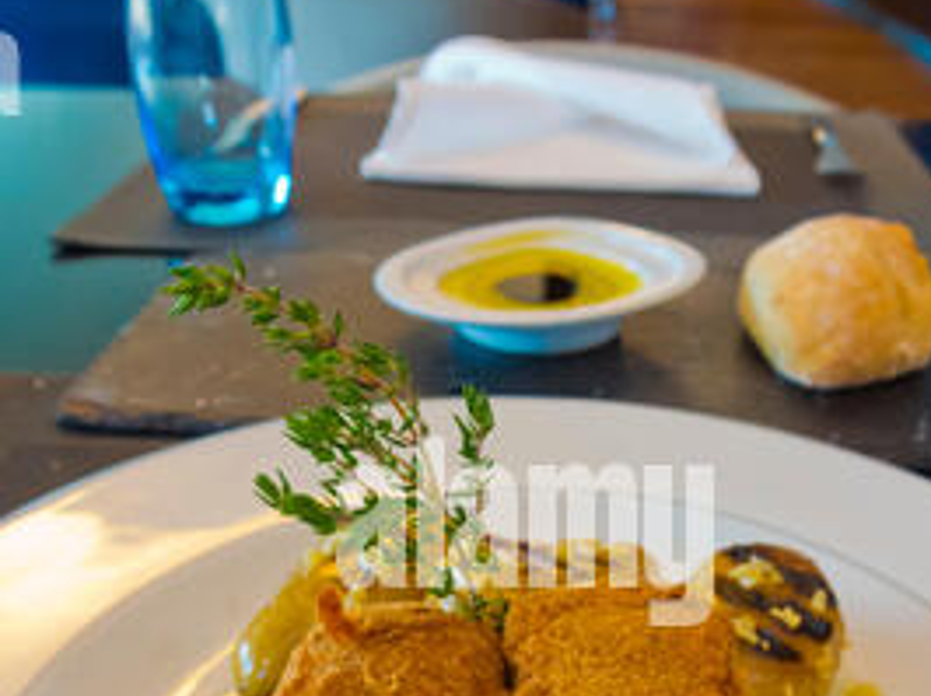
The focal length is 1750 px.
Between the green herb garnish at (365, 442) and the blue drinking glass at (215, 75), the one closer to the camera is the green herb garnish.
In the real scene, the dark slate placemat at (470, 208) and the blue drinking glass at (215, 75) are separated by 11.4 centimeters, point to point.
The distance between the camera and the dark slate placemat at (470, 208) comes out to 71.7 centimeters.
The image puts the white folded napkin at (558, 127) at a depth of 78.3 centimeters.
